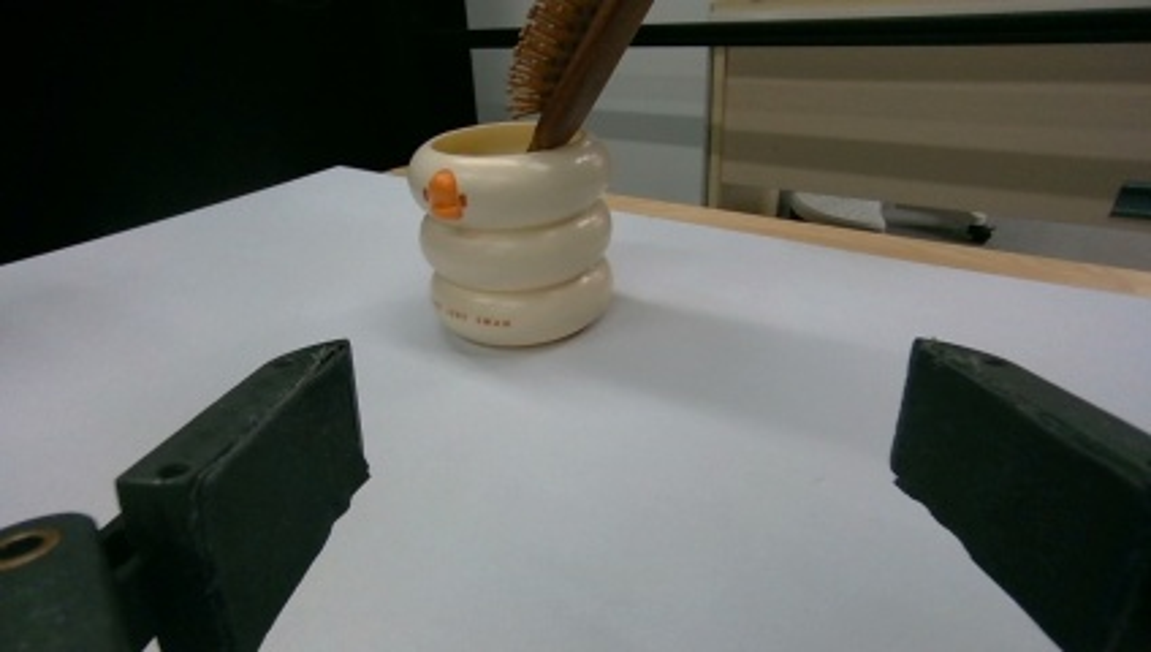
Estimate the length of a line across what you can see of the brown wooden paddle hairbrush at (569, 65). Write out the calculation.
Actual span ≈ 4.4 cm
Opposite edges: (519, 40), (604, 83)
Span in the image = √((604 − 519)² + (83 − 40)²) = 95 px
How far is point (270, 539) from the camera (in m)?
0.070
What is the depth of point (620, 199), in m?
0.577
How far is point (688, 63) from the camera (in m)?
1.390
